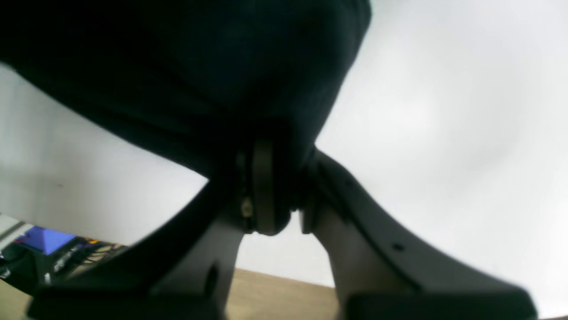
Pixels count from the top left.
Question: Estimate the extra distance from the camera to the spot at pixel x=422, y=224 compared with the spot at pixel x=410, y=93.
Answer: about 2.4 centimetres

